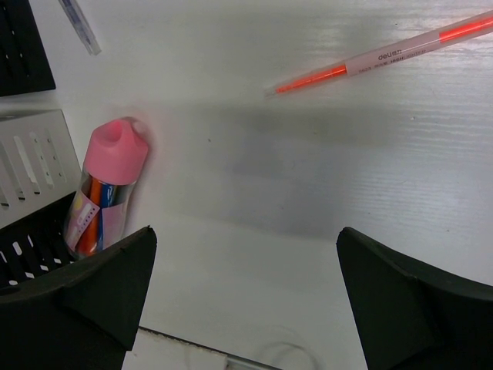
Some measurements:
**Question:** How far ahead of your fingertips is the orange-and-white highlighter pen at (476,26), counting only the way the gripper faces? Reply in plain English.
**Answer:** That'd be 8.0 cm.

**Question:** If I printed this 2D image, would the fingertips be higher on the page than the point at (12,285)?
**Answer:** Yes.

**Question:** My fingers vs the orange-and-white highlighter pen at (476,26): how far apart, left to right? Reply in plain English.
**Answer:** Should be 11.8 cm right.

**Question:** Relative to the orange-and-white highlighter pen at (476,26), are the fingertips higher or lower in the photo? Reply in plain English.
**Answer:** In the photo, the fingertips appear lower than the orange-and-white highlighter pen at (476,26).

